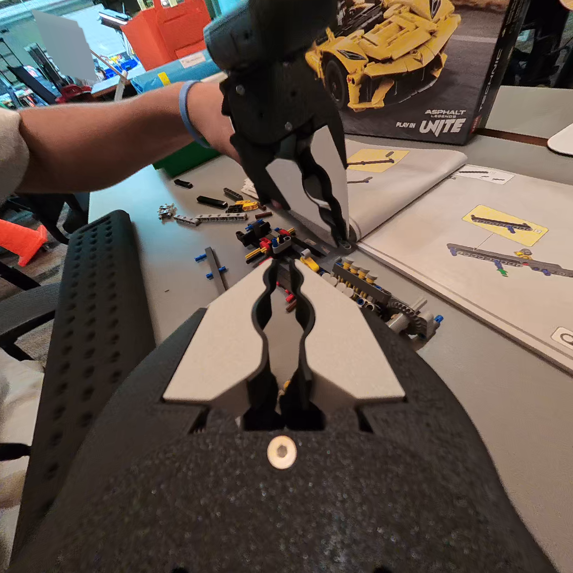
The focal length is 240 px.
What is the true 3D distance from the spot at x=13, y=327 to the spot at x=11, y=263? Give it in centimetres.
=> 253.4 centimetres
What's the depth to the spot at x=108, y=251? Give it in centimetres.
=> 33.4 centimetres
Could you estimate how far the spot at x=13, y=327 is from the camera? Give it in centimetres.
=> 34.4 centimetres
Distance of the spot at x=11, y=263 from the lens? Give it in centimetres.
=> 200.1 centimetres
